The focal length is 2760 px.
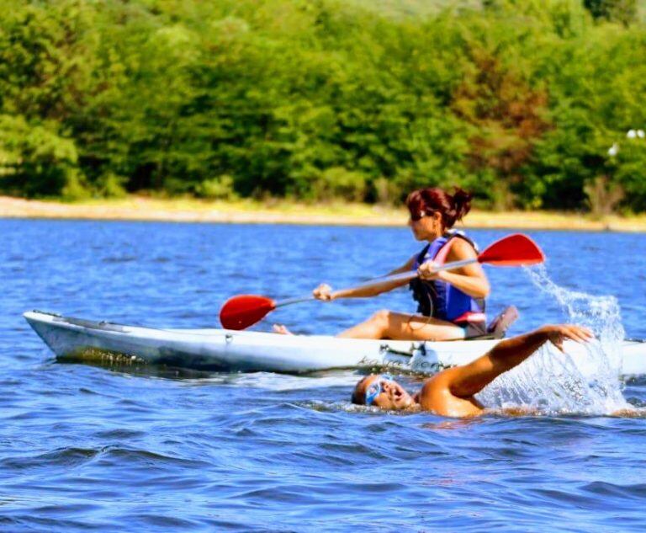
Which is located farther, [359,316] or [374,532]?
[359,316]

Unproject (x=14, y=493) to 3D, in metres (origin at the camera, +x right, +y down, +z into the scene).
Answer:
(-1.27, 0.93, 11.37)

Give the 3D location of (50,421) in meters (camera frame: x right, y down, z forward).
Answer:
(-1.48, 0.84, 15.02)

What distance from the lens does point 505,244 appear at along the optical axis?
59.2 ft

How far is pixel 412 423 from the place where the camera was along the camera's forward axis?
14.6m

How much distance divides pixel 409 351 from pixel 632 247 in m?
47.9

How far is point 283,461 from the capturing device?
13.0m

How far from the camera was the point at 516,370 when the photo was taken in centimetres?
1700

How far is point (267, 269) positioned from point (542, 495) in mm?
33437

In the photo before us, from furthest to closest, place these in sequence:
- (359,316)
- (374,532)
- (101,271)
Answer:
(101,271) → (359,316) → (374,532)

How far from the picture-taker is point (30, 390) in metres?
17.5

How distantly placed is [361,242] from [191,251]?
12.4 metres

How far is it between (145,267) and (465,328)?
2582cm

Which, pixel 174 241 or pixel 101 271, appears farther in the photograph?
pixel 174 241

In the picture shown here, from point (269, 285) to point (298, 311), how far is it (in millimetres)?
8095

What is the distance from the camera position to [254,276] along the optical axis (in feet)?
136

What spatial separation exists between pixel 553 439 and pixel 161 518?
4.02 m

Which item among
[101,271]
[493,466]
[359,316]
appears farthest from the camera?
[101,271]

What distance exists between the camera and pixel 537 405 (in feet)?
54.0

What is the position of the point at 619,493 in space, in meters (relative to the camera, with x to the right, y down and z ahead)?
(1.25, 0.95, 11.66)

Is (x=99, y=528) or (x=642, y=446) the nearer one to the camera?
(x=99, y=528)

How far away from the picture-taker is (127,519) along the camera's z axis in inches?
418

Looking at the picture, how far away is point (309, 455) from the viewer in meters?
13.2
